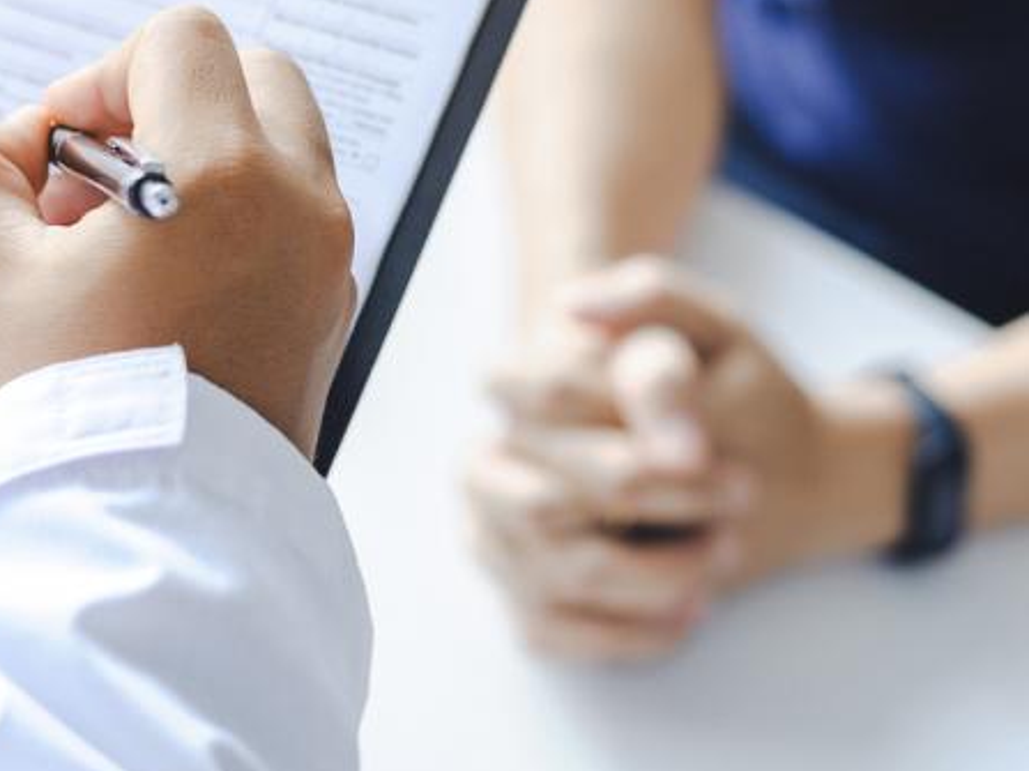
Relative to the camera, the wristwatch sits at a depth of 83.8cm.
Of the two, the pen at 116,171 and the spot at 491,224, the farther is the spot at 491,224.
The distance between the lens and the sleeve cuff is 54.8cm.
The spot at 560,37 has a depth from the camera of 94.0cm.
The distance of the pen at 116,171 from the wristwatch at 933,477 is about 37.6cm.
The spot at 753,127 is at a depth of 101.4cm.
